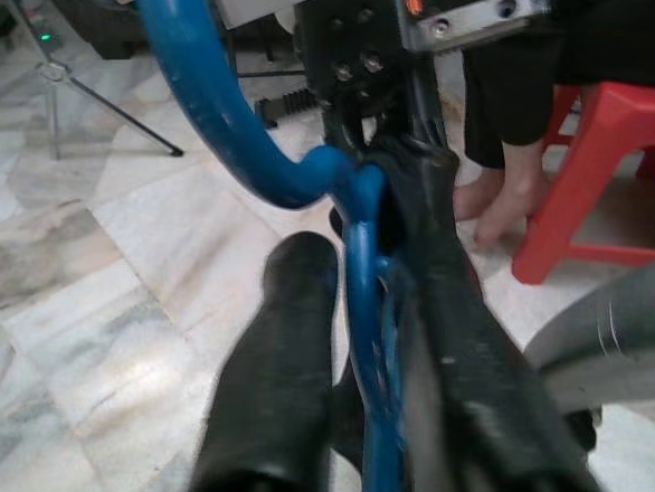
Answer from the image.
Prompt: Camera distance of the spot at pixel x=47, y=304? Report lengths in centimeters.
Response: roughly 107.4 centimeters

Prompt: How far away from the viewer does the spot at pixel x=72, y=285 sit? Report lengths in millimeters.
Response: roughly 1095 millimeters

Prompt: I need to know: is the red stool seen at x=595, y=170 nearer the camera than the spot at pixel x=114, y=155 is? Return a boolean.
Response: true

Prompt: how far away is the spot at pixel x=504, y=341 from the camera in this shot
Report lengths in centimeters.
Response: roughly 6.9 centimeters

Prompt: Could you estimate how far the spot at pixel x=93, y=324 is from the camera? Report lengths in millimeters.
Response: roughly 1024 millimeters

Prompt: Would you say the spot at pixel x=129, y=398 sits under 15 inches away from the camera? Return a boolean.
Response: false

